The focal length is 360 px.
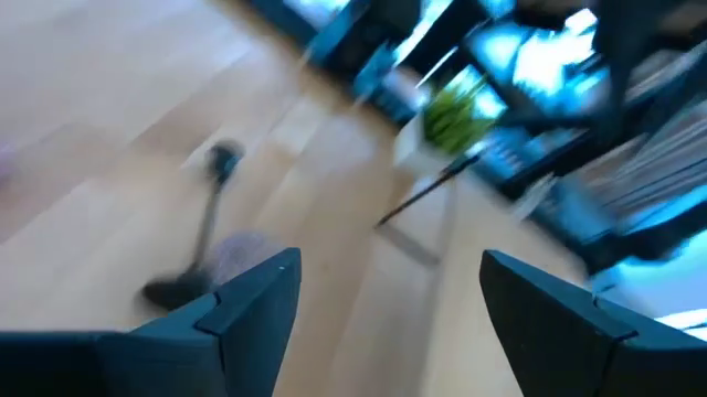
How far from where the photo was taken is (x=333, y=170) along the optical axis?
0.49m

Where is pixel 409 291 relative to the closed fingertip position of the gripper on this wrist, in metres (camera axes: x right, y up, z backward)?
(0.057, -0.097, -0.351)

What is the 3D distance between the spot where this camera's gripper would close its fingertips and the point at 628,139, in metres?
0.15

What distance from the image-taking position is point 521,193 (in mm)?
623

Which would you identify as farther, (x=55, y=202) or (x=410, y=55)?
(x=410, y=55)

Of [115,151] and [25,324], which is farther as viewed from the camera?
[115,151]

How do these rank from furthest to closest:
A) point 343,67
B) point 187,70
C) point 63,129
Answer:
1. point 343,67
2. point 187,70
3. point 63,129

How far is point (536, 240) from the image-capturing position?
0.72 m

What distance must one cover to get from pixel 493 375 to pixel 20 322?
1.630ft

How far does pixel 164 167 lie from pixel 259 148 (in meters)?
0.11

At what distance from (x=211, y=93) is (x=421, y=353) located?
16.00 inches

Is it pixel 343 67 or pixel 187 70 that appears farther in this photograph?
pixel 343 67

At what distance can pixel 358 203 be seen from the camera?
0.49m

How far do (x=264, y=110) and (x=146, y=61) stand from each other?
0.14 meters

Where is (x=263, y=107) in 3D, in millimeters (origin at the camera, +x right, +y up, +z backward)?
(-124, 126, -474)

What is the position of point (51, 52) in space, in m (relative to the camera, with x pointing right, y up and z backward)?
(-0.303, 0.149, -0.351)

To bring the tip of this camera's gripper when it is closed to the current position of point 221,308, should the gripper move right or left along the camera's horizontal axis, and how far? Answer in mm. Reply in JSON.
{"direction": "left", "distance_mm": 35}

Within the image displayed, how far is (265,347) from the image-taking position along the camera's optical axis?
78mm

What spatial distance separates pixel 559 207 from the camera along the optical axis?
73.4 cm

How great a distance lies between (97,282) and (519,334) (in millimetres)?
317

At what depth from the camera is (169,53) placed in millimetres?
431

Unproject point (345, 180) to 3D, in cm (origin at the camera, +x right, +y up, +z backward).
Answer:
(-1.6, 3.0, -49.4)

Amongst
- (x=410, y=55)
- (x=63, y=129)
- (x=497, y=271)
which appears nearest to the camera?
(x=497, y=271)

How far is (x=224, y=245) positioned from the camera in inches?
12.42

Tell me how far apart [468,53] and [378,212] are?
0.56m

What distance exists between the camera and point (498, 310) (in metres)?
0.09

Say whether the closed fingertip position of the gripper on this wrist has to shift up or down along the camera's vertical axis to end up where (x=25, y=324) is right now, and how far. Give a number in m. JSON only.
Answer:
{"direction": "down", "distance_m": 0.067}
